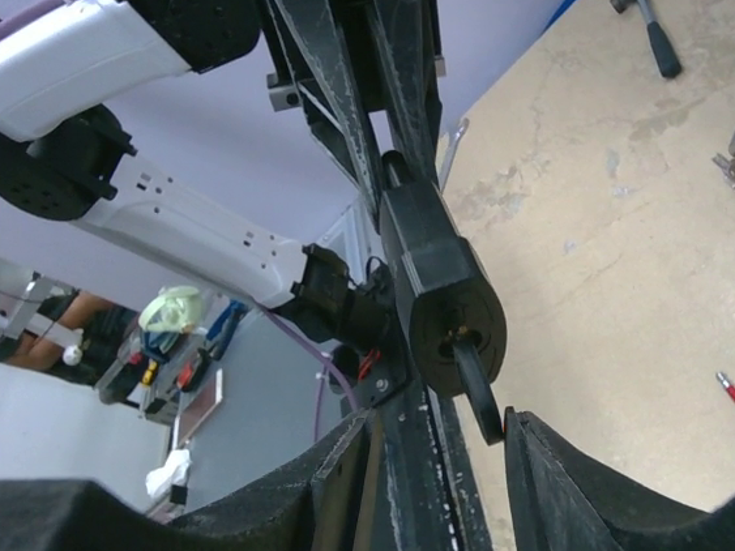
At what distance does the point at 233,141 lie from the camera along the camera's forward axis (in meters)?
0.847

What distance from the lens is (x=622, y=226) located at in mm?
487

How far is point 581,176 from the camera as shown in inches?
21.90

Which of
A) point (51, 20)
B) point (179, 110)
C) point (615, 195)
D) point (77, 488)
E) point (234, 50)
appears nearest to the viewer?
point (77, 488)

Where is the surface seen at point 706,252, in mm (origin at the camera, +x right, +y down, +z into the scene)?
(264, -18, 408)

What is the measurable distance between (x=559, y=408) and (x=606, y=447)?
0.190 feet

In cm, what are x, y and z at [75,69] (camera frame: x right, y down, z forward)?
(-18.1, -12.9, 38.4)

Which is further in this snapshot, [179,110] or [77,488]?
[179,110]

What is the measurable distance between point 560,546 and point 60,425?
2773mm

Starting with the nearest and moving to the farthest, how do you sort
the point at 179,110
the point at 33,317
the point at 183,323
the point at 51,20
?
1. the point at 51,20
2. the point at 179,110
3. the point at 183,323
4. the point at 33,317

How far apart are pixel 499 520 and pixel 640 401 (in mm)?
156

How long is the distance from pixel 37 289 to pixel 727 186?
4.546ft

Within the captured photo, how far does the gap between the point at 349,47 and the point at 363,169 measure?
0.047 metres

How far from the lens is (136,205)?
1.713ft

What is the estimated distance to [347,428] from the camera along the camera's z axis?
0.118 metres

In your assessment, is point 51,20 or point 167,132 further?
point 167,132

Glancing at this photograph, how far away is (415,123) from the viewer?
0.199 m

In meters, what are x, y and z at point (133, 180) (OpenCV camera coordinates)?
(-0.200, -0.082, 0.524)

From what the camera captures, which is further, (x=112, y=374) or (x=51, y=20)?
(x=112, y=374)

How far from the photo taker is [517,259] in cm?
57.9

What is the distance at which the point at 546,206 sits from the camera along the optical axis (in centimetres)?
57.9

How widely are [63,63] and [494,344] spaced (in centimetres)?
34.9

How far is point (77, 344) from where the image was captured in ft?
5.328
